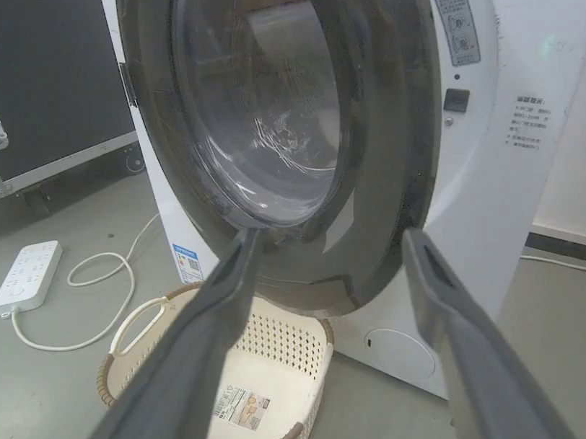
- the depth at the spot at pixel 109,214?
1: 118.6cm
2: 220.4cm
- 1
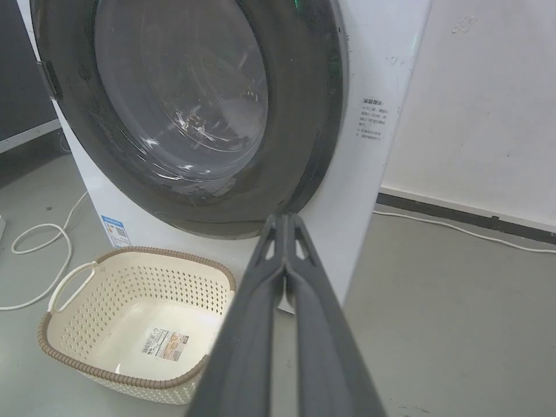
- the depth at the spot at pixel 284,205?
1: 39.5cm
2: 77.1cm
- 1
